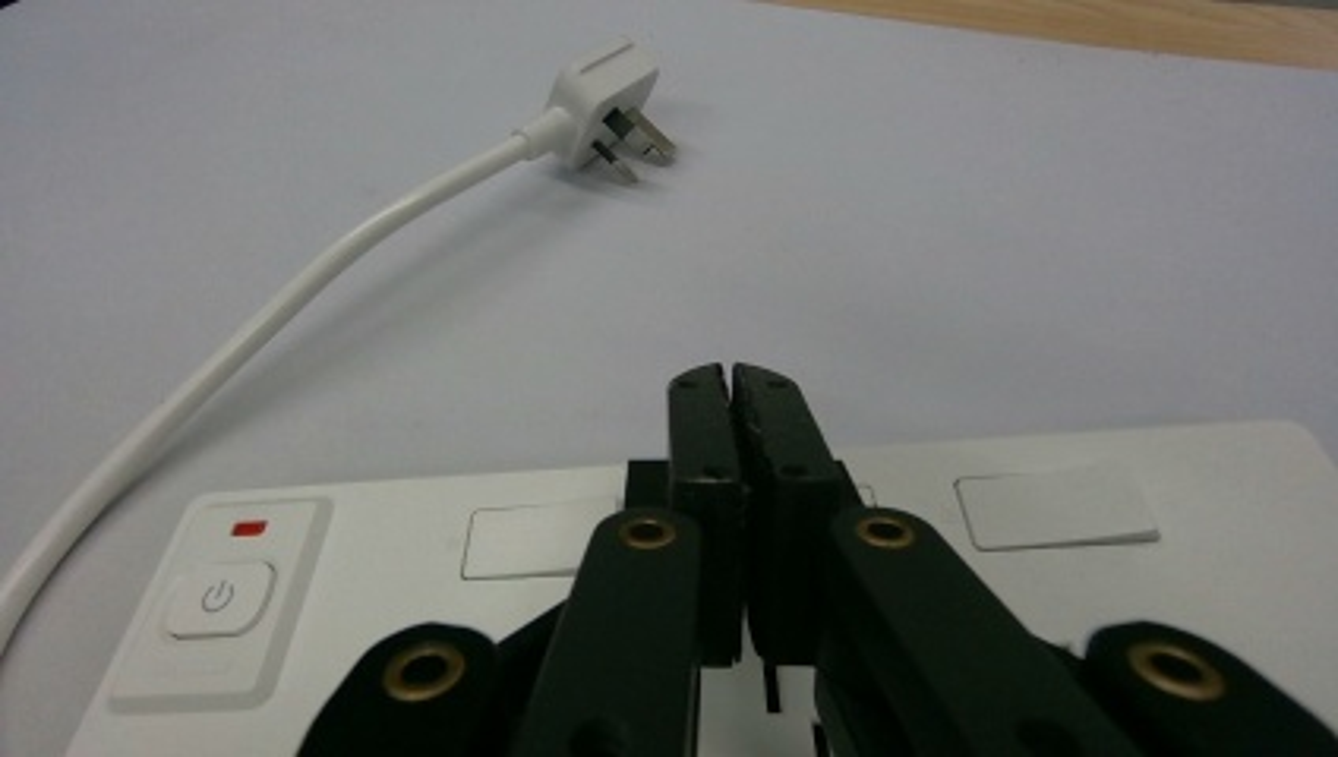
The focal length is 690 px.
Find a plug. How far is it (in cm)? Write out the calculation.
Position in the image: (591, 118)
Opposite edges: (571, 67), (629, 182)
Size in the image = √((629 − 571)² + (182 − 67)²) = 129 px
Real size ≈ 4.0 cm
Depth = focal length × real size ÷ size in the image = 690 × 4.0 ÷ 129 = 21.4 cm
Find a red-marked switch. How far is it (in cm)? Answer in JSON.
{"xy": [247, 528], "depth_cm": 12.9}
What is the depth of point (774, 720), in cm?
9.0
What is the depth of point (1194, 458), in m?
0.12
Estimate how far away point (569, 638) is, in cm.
5.8
